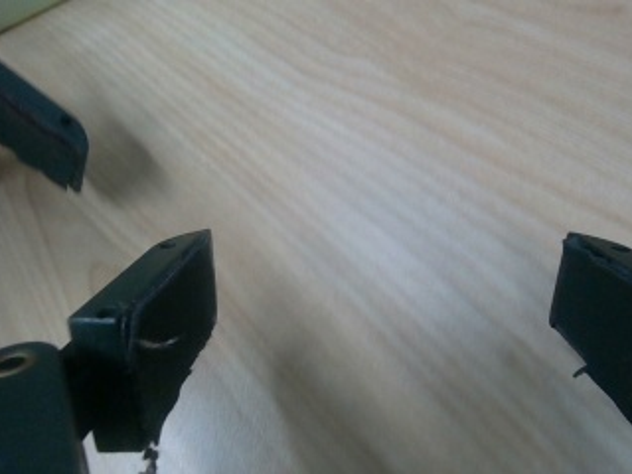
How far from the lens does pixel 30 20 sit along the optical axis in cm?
23.2

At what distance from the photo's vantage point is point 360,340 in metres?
0.12

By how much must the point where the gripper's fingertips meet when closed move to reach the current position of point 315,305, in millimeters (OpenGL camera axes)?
(-16, -14, -17)

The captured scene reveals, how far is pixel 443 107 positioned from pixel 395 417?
0.369 feet

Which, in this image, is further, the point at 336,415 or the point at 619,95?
the point at 619,95

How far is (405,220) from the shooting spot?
0.454 ft

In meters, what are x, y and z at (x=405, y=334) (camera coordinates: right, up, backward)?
(0.025, -0.028, -0.120)

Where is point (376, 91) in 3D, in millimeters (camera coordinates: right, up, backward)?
(24, 58, -171)

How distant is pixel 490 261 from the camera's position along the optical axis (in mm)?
127

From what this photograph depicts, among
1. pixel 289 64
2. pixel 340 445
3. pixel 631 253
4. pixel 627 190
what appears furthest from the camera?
pixel 289 64

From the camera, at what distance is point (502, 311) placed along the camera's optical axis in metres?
0.12

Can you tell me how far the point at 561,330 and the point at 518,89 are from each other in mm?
107

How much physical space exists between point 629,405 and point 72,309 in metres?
0.15

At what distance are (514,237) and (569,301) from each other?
4.5 centimetres

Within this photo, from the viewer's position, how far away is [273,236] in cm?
14.3

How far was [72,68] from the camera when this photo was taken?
207mm

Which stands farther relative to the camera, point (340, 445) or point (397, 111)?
point (397, 111)

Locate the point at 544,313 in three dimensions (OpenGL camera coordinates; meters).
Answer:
(0.064, -0.021, -0.116)

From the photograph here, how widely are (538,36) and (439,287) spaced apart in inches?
4.89

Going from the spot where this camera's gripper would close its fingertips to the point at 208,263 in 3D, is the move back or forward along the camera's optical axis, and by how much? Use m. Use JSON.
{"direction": "back", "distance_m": 0.032}

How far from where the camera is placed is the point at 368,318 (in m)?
0.12

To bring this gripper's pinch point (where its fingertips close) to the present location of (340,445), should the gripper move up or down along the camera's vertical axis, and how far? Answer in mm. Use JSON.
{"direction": "down", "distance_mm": 46}

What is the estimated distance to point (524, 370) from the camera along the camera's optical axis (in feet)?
0.36

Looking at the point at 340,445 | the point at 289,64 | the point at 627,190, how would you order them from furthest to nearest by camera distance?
the point at 289,64, the point at 627,190, the point at 340,445

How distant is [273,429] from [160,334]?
6.3 cm

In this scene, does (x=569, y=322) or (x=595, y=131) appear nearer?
(x=569, y=322)

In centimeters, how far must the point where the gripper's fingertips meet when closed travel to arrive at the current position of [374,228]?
2.9
